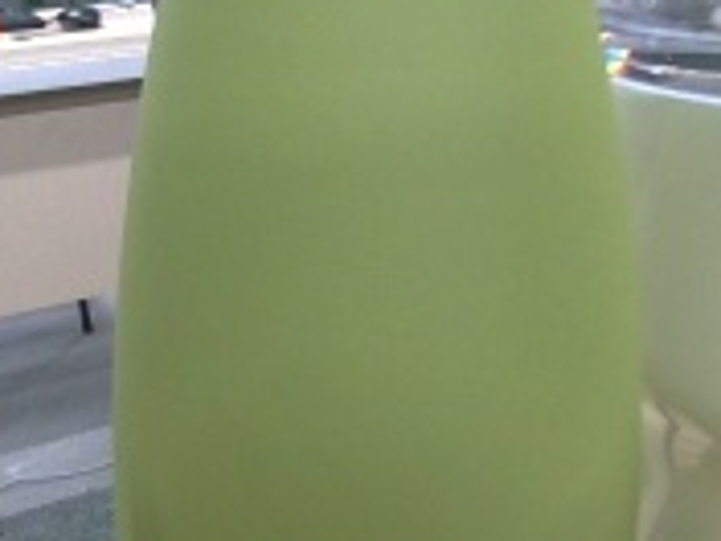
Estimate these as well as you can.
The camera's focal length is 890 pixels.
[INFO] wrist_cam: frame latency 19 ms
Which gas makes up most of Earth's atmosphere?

Nitrogen

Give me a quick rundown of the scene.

A large, smooth green object fills most of the view and blocks what's behind it. On the left there's a pale desk-like surface with grey flooring below, and on the right a pale rounded shape with some clutter above it. The image is soft and blurry.

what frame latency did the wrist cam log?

The wrist cam logged a frame latency of 19 ms.

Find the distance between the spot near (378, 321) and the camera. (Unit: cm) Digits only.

8

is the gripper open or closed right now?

I can't tell, since no gripper fingers are clearly visible in this view.

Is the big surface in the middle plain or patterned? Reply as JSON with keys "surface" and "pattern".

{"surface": "large central surface", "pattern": "plain"}

